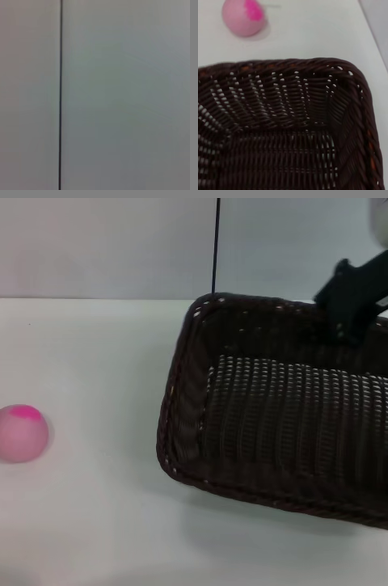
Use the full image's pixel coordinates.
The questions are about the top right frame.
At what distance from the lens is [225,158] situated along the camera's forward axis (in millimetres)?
311

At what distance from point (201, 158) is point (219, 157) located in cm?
2.4

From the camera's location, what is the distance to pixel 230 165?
1.003 feet

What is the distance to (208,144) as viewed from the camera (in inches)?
12.16

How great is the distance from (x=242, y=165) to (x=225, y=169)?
0.021 m

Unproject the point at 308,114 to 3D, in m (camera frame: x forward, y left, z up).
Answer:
(0.317, -0.021, -0.026)

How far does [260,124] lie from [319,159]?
9.2 centimetres

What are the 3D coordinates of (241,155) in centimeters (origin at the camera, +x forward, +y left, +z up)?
(31.2, 6.6, -7.8)

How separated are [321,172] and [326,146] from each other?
3.4 cm

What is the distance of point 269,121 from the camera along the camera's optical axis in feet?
1.061

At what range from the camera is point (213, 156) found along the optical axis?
12.20 inches

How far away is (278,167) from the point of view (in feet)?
0.999

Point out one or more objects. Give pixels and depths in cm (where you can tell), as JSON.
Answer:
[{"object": "basket", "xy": [281, 135], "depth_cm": 32.9}, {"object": "peach", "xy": [244, 17]}]

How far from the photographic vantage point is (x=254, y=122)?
32.2cm

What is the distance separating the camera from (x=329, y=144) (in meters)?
0.322
